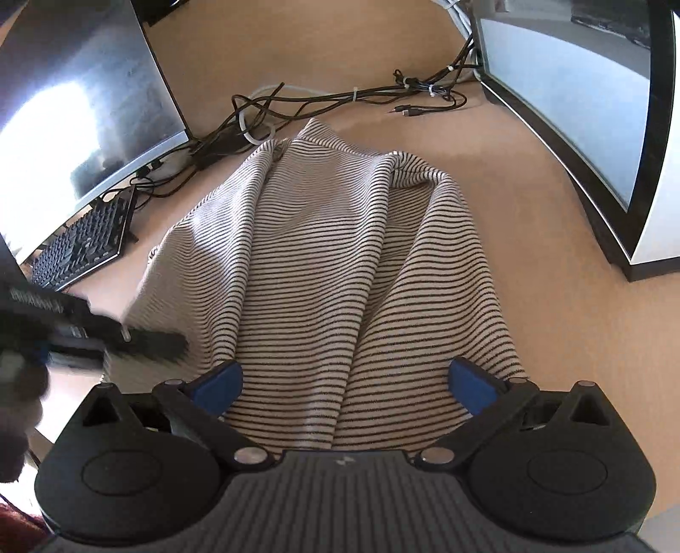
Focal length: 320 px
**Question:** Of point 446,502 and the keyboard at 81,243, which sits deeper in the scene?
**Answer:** The keyboard at 81,243

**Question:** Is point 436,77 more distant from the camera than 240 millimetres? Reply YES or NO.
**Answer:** YES

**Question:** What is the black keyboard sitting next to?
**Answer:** A monitor

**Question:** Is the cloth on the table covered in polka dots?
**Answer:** No, it has stripes

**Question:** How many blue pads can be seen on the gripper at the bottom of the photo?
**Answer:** Two

